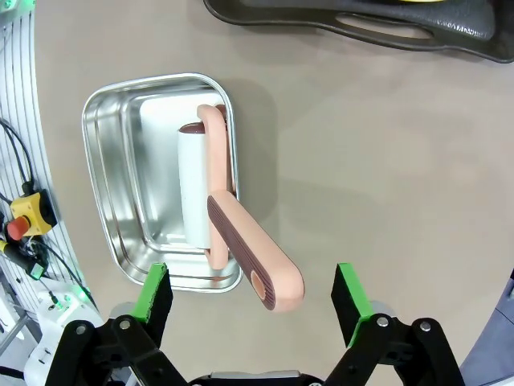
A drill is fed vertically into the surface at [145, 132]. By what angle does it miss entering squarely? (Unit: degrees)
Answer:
2
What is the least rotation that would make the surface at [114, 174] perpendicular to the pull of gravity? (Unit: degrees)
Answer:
85
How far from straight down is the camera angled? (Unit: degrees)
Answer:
23
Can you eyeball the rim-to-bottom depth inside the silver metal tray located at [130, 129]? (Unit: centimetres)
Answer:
5.6
